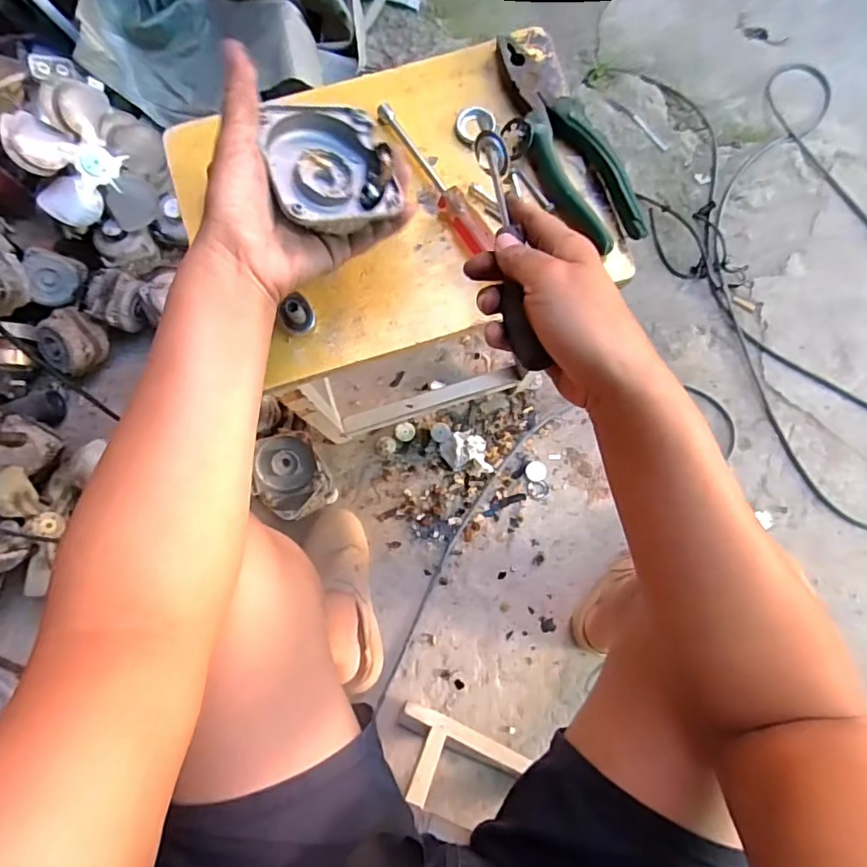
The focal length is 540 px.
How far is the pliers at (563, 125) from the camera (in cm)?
43.7
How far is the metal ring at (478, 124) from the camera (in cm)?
45.4
